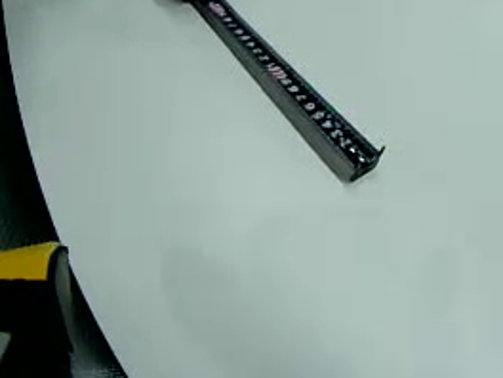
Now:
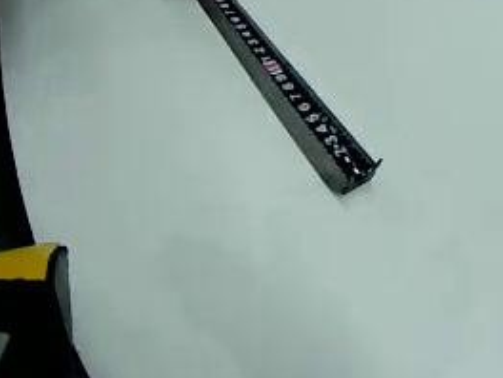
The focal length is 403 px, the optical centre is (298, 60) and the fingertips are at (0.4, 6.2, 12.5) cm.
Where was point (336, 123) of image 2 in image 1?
[340, 119]
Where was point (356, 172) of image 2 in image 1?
[361, 161]
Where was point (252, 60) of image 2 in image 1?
[257, 67]
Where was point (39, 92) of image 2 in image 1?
[50, 96]
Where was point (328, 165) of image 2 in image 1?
[335, 157]
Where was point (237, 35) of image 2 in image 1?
[241, 45]
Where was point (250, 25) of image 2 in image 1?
[253, 36]
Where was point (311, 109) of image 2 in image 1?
[316, 108]
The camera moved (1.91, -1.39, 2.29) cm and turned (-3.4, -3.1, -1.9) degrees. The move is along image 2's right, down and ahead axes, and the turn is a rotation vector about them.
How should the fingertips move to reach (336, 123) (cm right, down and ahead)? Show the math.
Match in image 1: (340, 119)
Lens distortion: small
With the camera's turn undone = (340, 119) rotated by (3.4, 3.1, 1.9) degrees = (360, 97)
Disparity in y = 97 − 123 = -26 px
Pixels from centre = 97 − 60 = 37 px
Depth = (focal length × move down − pixels from centre × move ahead) ÷ disparity = (403 × (-1.39) − 37 × 2.29) ÷ (-26) = (-560.17 − 84.73) ÷ (-26) = -644.9 ÷ (-26) = 24.8 cm
Right of the camera = (x − centre x) × depth ÷ focal length = (336 − 298) × 24.8 ÷ 403 = 2.3 cm
Down from the camera = (y − centre y) × depth ÷ focal length = (123 − 60) × 24.8 ÷ 403 = 3.9 cm
Offset = (right, down, depth) − fingertips = (2.3, 3.9, 24.8) − (0.4, 6.2, 12.5) = (1.9, -2.3, 12.3) cm
If I closed now, would that point be between the fingertips? no
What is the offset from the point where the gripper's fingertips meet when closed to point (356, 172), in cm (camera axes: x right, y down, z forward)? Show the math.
Match in image 1: (361, 161)
Lens distortion: small
With the camera's turn undone = (361, 161) rotated by (3.4, 3.1, 1.9) degrees = (380, 139)
Disparity in y = 139 − 172 = -33 px
Pixels from centre = 139 − 60 = 79 px
Depth = (focal length × move down − pixels from centre × move ahead) ÷ disparity = (403 × (-1.39) − 79 × 2.29) ÷ (-33) = (-560.17 − 180.91) ÷ (-33) = -741.08 ÷ (-33) = 22.5 cm
Right of the camera ≈ 3.4 cm
Down from the camera ≈ 6.5 cm
Offset = (right, down, depth) − fingertips = (3.4, 6.5, 22.5) − (0.4, 6.2, 12.5) = (3.0, 0.3, 10.0) cm
If I closed now, would that point be between the fingertips? no
